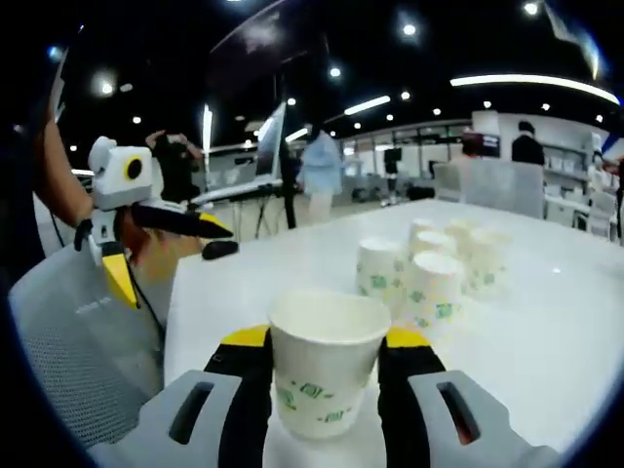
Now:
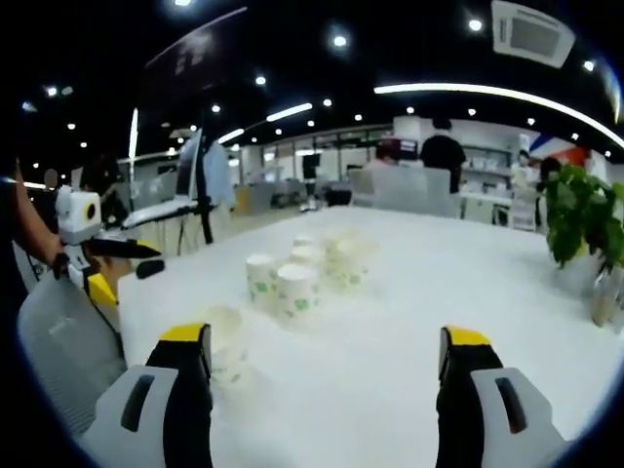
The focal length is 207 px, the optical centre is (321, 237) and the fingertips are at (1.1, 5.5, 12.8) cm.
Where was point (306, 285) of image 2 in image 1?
[456, 282]
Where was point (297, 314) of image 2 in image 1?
[434, 322]
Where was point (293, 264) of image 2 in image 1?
[431, 253]
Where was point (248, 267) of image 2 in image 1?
[361, 253]
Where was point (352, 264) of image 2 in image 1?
[490, 259]
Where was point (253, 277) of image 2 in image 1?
[368, 267]
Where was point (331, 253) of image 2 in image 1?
[464, 243]
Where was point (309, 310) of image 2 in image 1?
[451, 316]
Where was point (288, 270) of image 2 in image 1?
[427, 259]
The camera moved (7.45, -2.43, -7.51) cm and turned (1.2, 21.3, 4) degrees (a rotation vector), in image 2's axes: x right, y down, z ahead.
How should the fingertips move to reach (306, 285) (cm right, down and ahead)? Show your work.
Same point in image 1: (456, 282)
Lens distortion: too large to triangulate
Depth ~ 25.2 cm
Right of the camera ~ -1.9 cm
Down from the camera ~ 6.0 cm
Offset = (right, down, depth) - fingertips = (-1.9, 6.0, 25.2) - (1.1, 5.5, 12.8) = (-3.0, 0.5, 12.4) cm
Would closing now pinch that exact spot? no
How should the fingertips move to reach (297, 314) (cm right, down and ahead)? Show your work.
Same point in image 1: (434, 322)
Lens distortion: too large to triangulate
Depth ~ 25.7 cm
Right of the camera ~ -3.1 cm
Down from the camera ~ 10.1 cm
Offset = (right, down, depth) - fingertips = (-3.1, 10.1, 25.7) - (1.1, 5.5, 12.8) = (-4.2, 4.6, 12.9) cm
Would closing now pinch that exact spot? no
